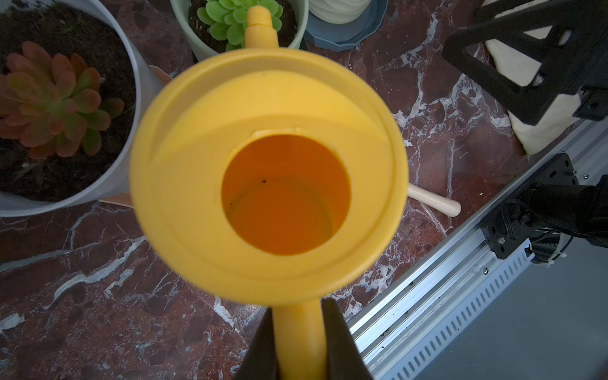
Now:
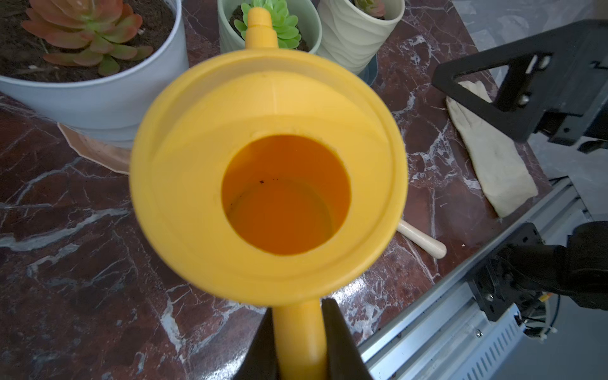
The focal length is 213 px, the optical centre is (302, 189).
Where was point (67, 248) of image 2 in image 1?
[125, 273]
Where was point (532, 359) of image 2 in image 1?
[535, 281]
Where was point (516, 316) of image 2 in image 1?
[526, 248]
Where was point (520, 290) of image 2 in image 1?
[535, 227]
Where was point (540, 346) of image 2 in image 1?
[546, 271]
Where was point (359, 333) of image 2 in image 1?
[375, 289]
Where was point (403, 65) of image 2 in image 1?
out of view
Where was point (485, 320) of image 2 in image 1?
[494, 258]
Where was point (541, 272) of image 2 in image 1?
[561, 215]
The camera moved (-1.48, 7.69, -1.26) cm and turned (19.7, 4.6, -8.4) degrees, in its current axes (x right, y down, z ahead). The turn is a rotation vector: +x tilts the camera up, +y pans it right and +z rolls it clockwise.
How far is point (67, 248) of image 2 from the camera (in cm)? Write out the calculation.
In image 1: (125, 273)
Lens distortion: small
Corrected for the turn = (125, 273) rotated by (-19.7, -4.6, 8.4) degrees = (29, 348)
Disparity in y = 348 − 248 = 100 px
Pixels from centre = 348 − 189 = 159 px
Depth = (focal length × move down − pixels from centre × move ahead) / disparity = (213 × 7.69 − 159 × (-1.26)) / 100 = (1637.97 − (-200.34)) / 100 = 1838.31 / 100 = 18.4 cm
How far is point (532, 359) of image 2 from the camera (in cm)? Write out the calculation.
In image 1: (535, 281)
Lens distortion: small, but non-square pixels can throw off triangulation
Depth by eye ≈ 32.5 cm
